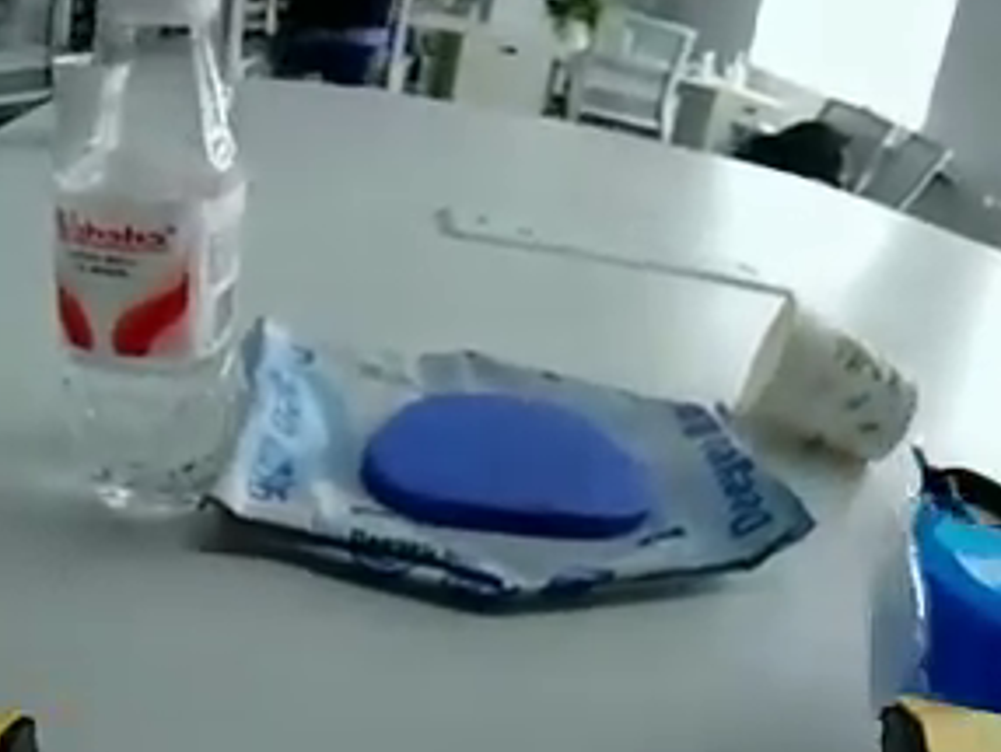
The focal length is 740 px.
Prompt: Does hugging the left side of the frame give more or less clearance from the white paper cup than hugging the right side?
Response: more

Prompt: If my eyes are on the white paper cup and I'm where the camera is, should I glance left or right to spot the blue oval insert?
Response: left

